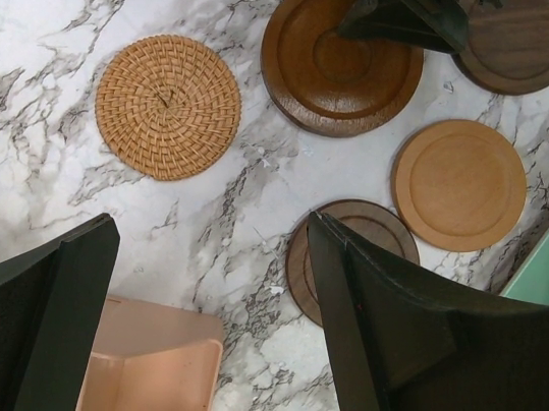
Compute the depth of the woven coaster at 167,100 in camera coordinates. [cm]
around 27.0 centimeters
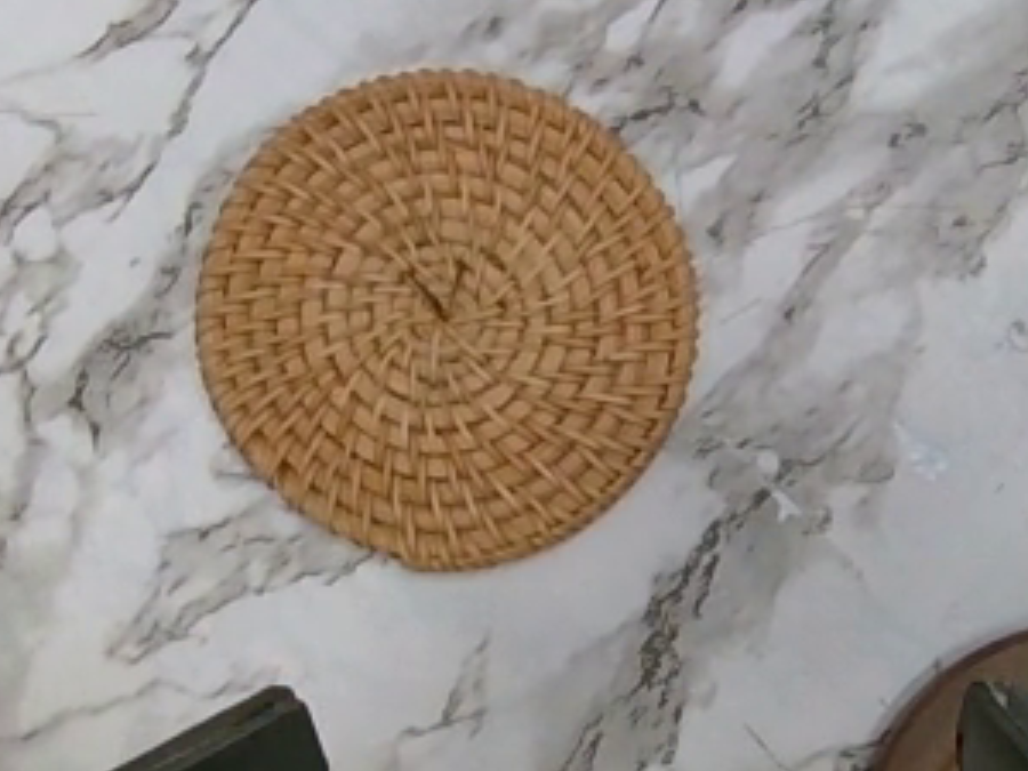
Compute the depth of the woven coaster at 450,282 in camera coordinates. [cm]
around 26.5 centimeters
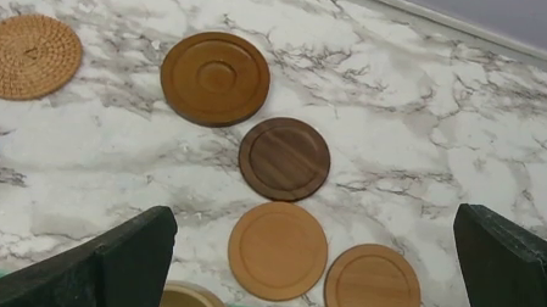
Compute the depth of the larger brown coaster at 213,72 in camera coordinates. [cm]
around 49.5 centimeters
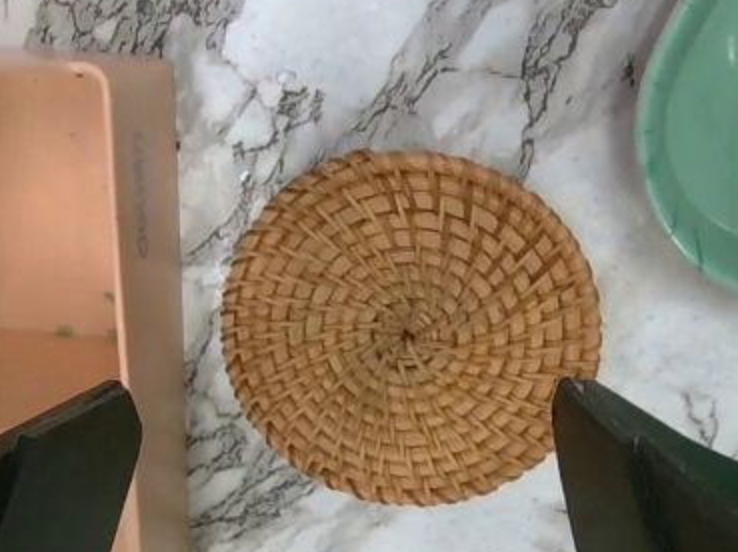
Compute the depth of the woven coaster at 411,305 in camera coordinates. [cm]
around 21.8 centimeters
